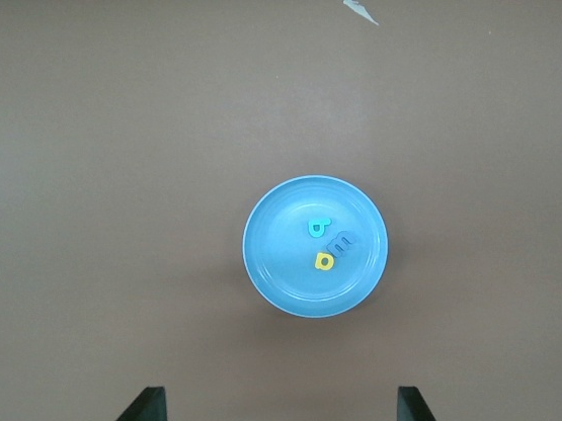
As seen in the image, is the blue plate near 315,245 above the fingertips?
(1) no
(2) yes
(2) yes
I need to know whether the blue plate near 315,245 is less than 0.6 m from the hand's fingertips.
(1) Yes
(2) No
(1) Yes
